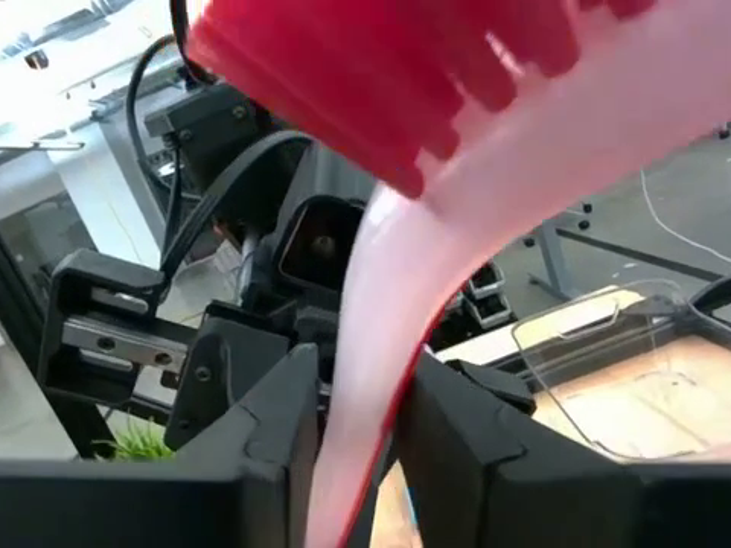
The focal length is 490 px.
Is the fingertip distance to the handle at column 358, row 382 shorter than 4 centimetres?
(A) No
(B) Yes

(B) Yes

